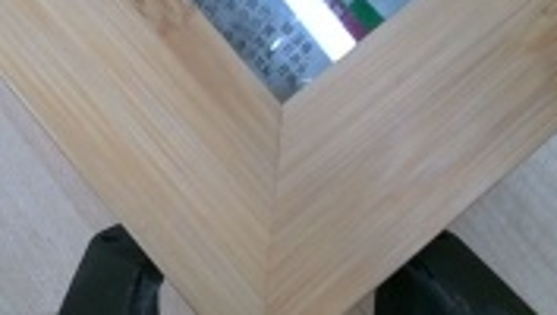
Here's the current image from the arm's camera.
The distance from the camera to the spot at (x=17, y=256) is 18.3 cm.
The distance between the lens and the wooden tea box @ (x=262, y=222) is 8.2 cm.
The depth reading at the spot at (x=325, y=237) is 8.2 cm.
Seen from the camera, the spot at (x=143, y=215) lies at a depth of 8.1 cm.
